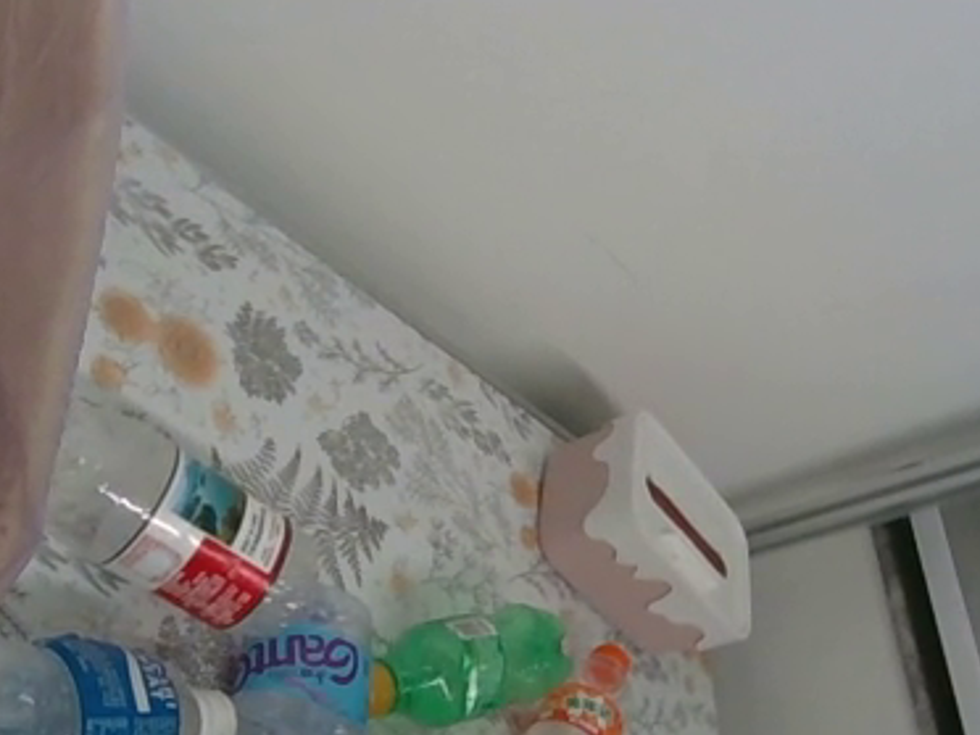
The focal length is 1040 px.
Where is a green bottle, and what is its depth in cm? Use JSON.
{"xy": [449, 670], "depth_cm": 58.0}
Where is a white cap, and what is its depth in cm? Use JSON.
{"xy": [217, 709], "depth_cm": 44.7}
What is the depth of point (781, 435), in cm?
99.3
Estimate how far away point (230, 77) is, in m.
0.62
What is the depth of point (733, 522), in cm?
89.4
